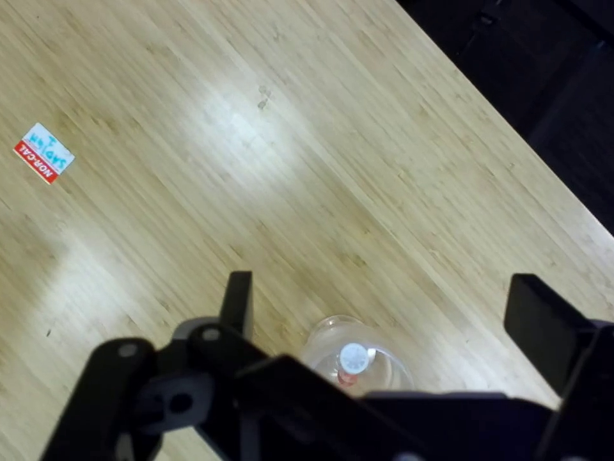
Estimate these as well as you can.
(1) which one is more distant the flat red-and-white sticker at <44, 153> or the white-capped red marker at <354, 358>
Tell me briefly.
Solution: The flat red-and-white sticker sits farther back.
(2) farther from camera: the spot at <80, 162> or the spot at <561, 81>? Tell me briefly.
Solution: That would be the spot at <561, 81>.
(3) Quick one: depth of the spot at <23, 145>? Measure in millimetres. Tell me briefly.
Solution: That's 450mm.
(4) From the camera's point of view, how much farther is the spot at <588, 105> than the spot at <364, 73>? Measure in millimetres. Tell me briefly.
Solution: Depth difference is 777mm.
(5) How far are the flat red-and-white sticker at <44, 153> and the white-capped red marker at <354, 358> from each other? Measure in millimetres. Tell me briefly.
Solution: Roughly 360mm in a straight line.
(6) Camera-to-spot at <321, 287> range? Measure in millimetres. Tell me briefly.
Solution: Maybe 453mm.
(7) Let me check the distance from the spot at <23, 145> to the spot at <561, 81>. Measure in millimetres. Tell me briefly.
Solution: I'd say 1247mm.
